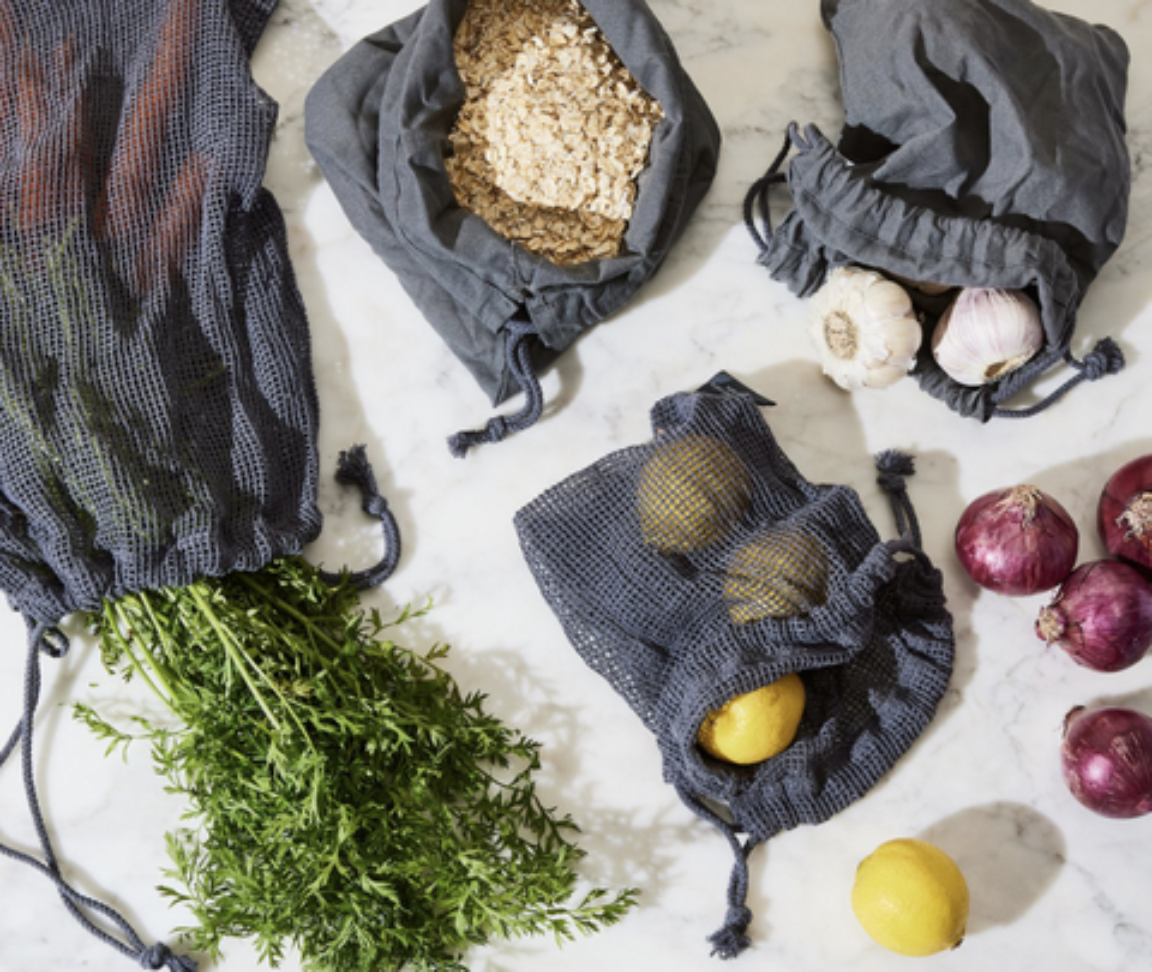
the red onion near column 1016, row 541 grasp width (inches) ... 2.8
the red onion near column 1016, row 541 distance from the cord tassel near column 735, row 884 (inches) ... 10.2
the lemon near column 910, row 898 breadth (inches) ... 2.7
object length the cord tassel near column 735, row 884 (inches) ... 3.8
